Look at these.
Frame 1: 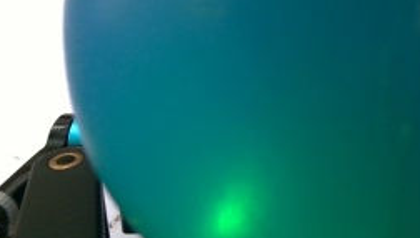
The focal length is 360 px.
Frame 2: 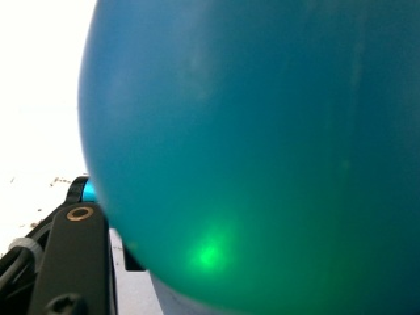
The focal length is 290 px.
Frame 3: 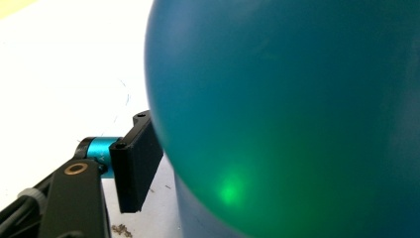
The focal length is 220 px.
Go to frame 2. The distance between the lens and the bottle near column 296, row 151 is 5.3cm.
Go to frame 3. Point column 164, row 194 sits 17.0cm from the camera.
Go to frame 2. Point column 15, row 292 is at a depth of 6.8cm.
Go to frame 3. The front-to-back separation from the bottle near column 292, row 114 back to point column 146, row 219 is 10.8cm.
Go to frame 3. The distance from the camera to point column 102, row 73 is 22.9cm.
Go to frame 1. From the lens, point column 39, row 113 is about 21.7cm away.
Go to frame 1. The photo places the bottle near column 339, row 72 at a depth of 5.1cm.
